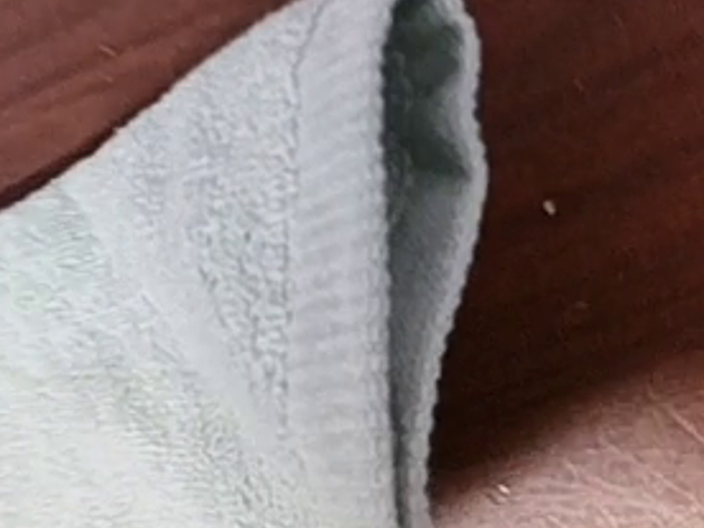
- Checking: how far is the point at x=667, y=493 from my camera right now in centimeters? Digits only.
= 16.5
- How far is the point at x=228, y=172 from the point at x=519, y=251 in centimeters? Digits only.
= 6.1
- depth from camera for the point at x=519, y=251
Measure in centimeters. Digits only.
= 17.1
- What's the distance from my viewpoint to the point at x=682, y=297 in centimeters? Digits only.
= 16.0
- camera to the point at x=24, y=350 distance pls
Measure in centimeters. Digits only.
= 21.8
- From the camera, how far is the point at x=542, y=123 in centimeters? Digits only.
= 16.7
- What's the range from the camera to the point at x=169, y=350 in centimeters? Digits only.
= 19.6
